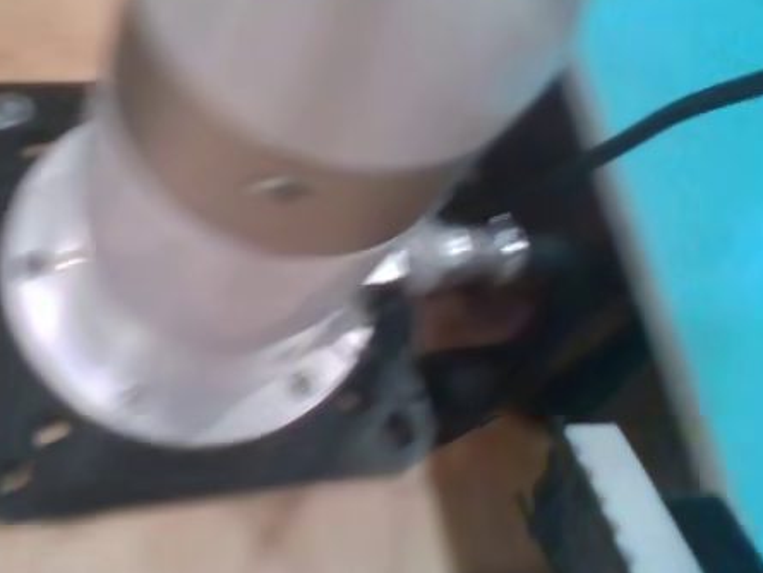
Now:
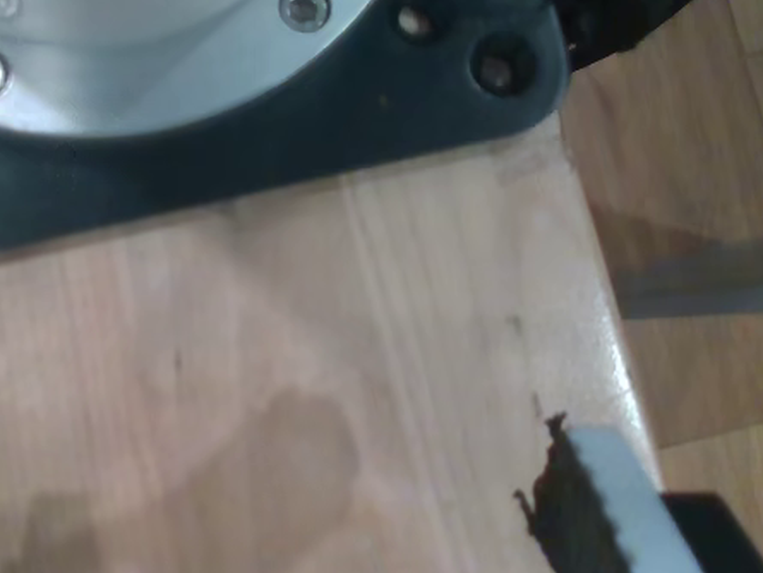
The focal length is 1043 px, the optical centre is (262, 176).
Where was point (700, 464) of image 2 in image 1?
out of view
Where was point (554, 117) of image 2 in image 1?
[421, 465]
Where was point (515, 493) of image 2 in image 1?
out of view
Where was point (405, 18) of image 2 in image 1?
[348, 399]
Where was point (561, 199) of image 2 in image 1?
[423, 514]
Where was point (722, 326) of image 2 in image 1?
out of view
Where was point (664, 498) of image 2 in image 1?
on the gripper
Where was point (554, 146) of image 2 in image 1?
[421, 482]
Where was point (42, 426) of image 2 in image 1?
out of view
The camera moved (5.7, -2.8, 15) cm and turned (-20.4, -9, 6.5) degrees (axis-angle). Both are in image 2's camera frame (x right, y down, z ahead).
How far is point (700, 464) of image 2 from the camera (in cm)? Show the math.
Same point in image 1: out of view, so can't triangulate
Estimated depth ≈ 97.8 cm
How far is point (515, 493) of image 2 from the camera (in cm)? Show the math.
Same point in image 1: out of view, so can't triangulate
Estimated depth ≈ 18.7 cm
